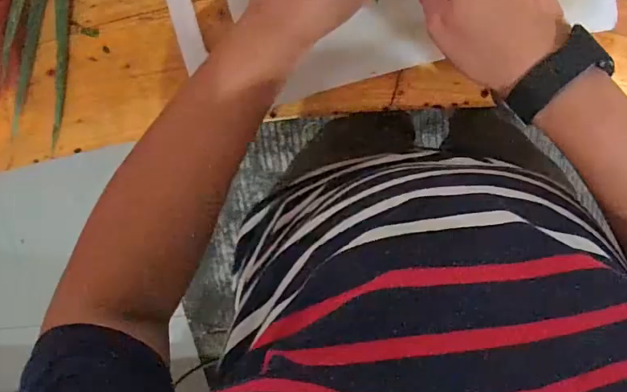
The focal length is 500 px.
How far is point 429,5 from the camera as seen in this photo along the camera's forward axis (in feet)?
0.969

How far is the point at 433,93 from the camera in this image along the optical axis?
43.6cm

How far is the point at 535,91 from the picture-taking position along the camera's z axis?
25.6cm

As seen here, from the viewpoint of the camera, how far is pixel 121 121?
47.1 centimetres

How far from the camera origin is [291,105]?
1.480ft

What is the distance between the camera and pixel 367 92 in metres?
0.439

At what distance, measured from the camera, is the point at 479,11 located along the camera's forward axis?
0.263m
